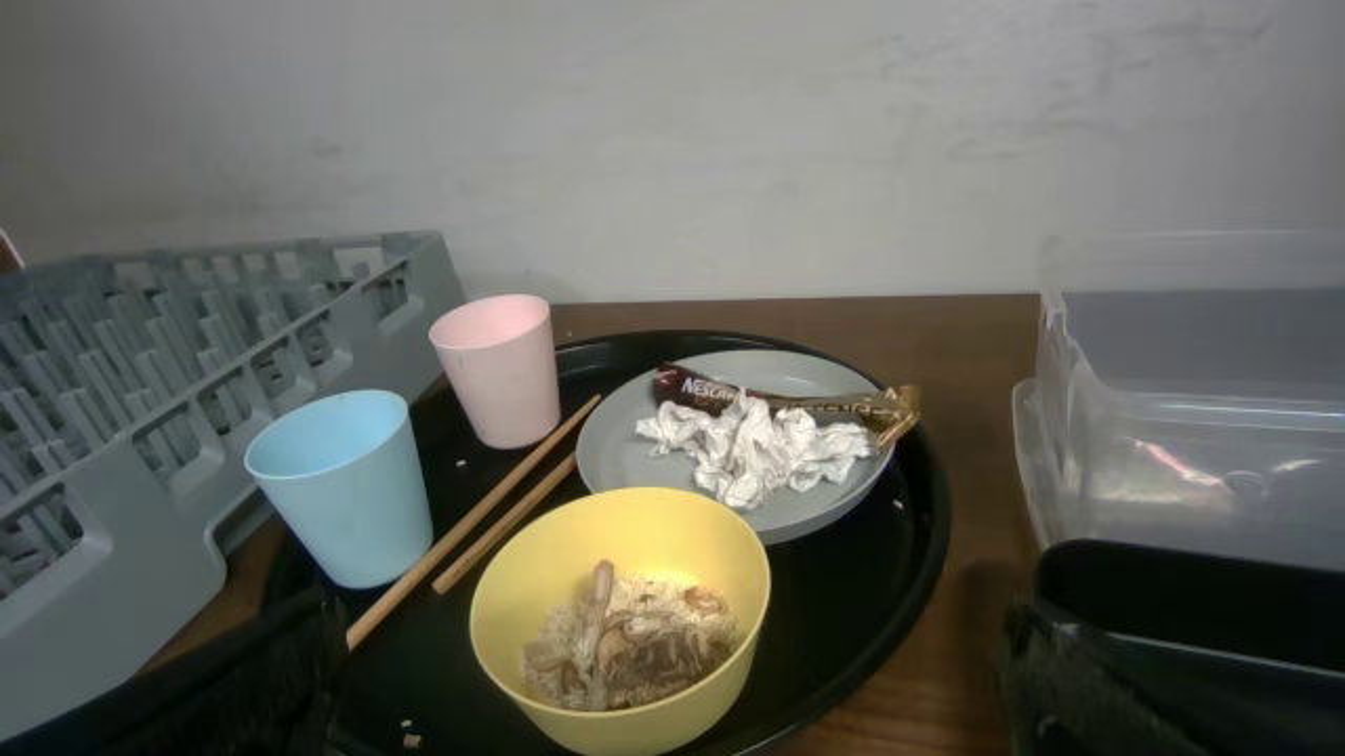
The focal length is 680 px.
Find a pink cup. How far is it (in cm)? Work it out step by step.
Position in the image: (520, 360)
Edge pixels: (485, 298), (506, 447)
Span in the image = √((506 - 485)² + (447 - 298)²) = 150 px
Actual span ≈ 10.1 cm
Depth = focal length × actual span / span in the image = 680 × 10.1 / 150 = 45.8 cm
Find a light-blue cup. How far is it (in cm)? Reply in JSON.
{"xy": [316, 481], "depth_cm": 30.5}
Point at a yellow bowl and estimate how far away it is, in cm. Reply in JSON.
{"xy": [669, 534], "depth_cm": 32.3}
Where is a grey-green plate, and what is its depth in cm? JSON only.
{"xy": [787, 374], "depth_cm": 46.6}
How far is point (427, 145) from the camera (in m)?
0.645
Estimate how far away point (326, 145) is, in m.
0.672
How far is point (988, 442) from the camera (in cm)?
40.4
